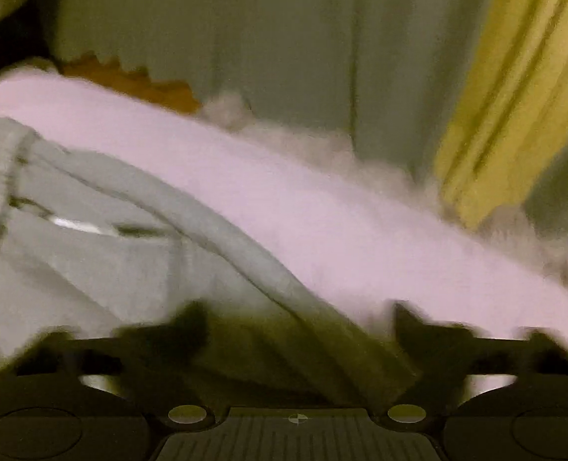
**Question:** Measured from the camera, is the spot at column 67, row 43 farther than the spot at column 216, row 37? Format: JSON
**Answer:** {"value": true}

**Question:** which is nearer, the spot at column 116, row 153 or the spot at column 478, row 293
Format: JSON
**Answer:** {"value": "spot at column 478, row 293"}

**Question:** Looking at this photo, what's the depth of the spot at column 303, row 278? Give it in meters. Format: JSON
**Answer:** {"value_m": 0.210}

**Question:** Do you think the spot at column 71, row 126 or the spot at column 503, row 103 is closer to the camera? Format: JSON
**Answer:** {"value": "spot at column 71, row 126"}

